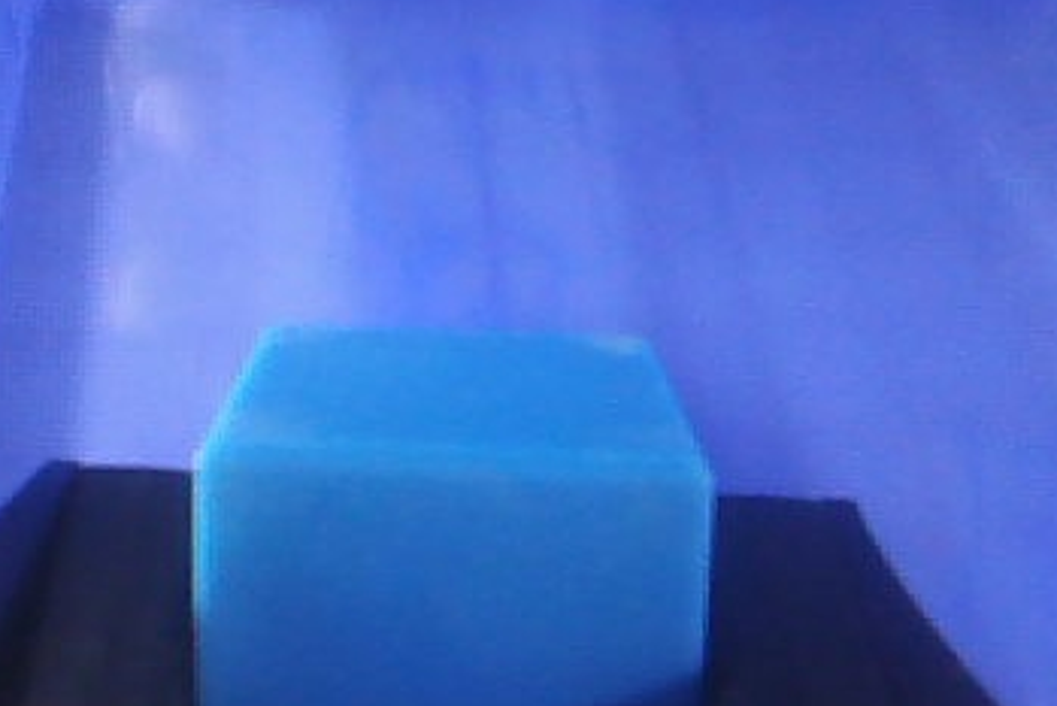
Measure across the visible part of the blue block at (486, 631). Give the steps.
True size: about 3.3 cm
Edges: (199, 623), (705, 638)
Size in pixels = sqrt((705 - 199)^2 + (638 - 623)^2) = 506 px
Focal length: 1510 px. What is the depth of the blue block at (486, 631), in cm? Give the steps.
Depth = focal length * true size / size in pixels = 1510 * 3.3 / 506 = 9.8 cm
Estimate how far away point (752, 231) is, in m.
0.391
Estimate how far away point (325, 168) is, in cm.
40.0
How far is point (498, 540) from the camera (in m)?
0.098
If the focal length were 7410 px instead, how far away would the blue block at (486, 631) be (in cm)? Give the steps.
Depth = focal length * true size / size in pixels = 7410 * 3.3 / 506 = 48.3 cm
